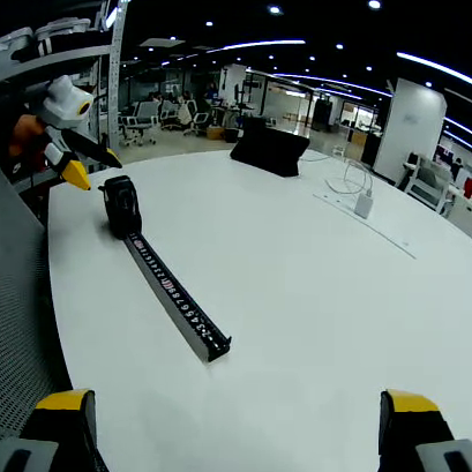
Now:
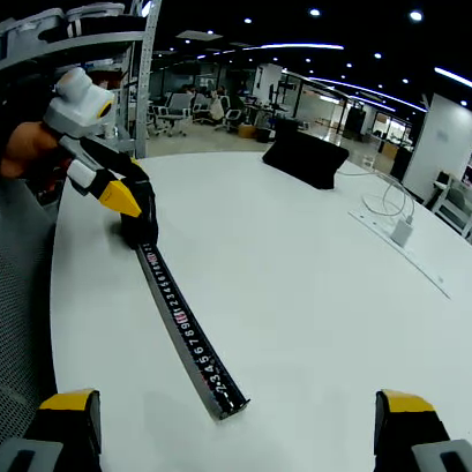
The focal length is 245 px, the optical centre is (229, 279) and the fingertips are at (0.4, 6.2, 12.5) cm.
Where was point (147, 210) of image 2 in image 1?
[130, 204]
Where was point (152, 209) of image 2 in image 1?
[135, 203]
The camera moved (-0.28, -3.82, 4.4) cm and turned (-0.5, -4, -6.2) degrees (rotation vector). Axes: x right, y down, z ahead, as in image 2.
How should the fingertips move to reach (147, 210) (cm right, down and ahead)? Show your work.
In image 1: (130, 204)
Lens distortion: too large to triangulate
Depth ≈ 29.4 cm
Right of the camera ≈ -10.6 cm
Down from the camera ≈ -8.9 cm
From the fingertips = (right, down, depth) - fingertips = (-10.6, -8.9, 29.4) - (0.4, 6.2, 12.5) = (-11.0, -15.1, 16.9) cm
Between the fingers? no
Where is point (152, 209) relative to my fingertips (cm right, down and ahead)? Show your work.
In image 1: (135, 203)
Lens distortion: too large to triangulate
Depth ≈ 30.2 cm
Right of the camera ≈ -10.1 cm
Down from the camera ≈ -9.2 cm
From the fingertips = (right, down, depth) - fingertips = (-10.1, -9.2, 30.2) - (0.4, 6.2, 12.5) = (-10.5, -15.4, 17.7) cm
Between the fingers? no
